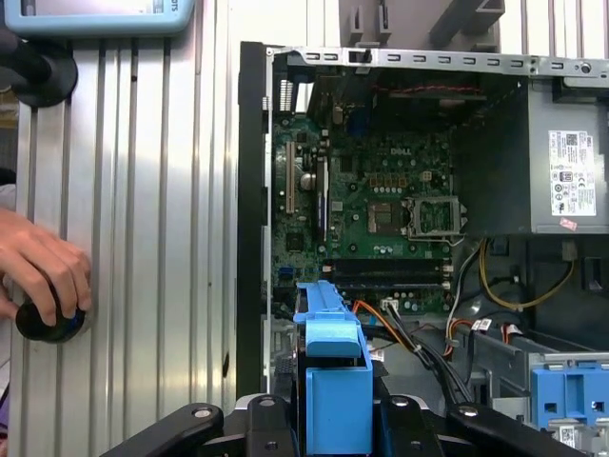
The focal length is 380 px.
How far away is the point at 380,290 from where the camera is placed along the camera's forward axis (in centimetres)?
45.1

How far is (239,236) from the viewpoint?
0.979 feet

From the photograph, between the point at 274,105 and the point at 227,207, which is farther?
the point at 227,207

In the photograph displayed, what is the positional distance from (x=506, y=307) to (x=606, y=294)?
110 millimetres

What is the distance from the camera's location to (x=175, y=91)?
47.6 centimetres

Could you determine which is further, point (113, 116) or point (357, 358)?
point (113, 116)

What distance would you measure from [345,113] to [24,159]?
1.307 feet

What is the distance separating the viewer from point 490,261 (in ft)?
1.584

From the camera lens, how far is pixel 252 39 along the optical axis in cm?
48.6

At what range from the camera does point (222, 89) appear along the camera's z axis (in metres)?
0.480

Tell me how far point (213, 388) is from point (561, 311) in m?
0.416

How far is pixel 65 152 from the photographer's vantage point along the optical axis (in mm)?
467

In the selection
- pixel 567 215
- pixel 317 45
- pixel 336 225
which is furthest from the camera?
pixel 317 45

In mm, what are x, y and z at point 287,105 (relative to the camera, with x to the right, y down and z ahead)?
(-16, -147, 434)

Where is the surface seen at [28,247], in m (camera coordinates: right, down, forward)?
(-0.290, 0.015, 0.396)

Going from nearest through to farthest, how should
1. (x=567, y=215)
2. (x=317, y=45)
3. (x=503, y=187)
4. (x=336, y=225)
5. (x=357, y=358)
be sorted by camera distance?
(x=357, y=358) → (x=567, y=215) → (x=503, y=187) → (x=336, y=225) → (x=317, y=45)

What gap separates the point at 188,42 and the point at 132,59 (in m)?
0.075

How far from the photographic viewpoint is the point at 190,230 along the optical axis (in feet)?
1.537

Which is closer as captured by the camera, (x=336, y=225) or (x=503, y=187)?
(x=503, y=187)

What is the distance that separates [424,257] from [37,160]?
1.619 feet

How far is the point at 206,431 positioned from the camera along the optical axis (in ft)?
0.334

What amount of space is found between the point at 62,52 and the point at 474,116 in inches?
19.78

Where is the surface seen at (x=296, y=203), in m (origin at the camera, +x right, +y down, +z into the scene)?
(-0.007, -0.036, 0.458)
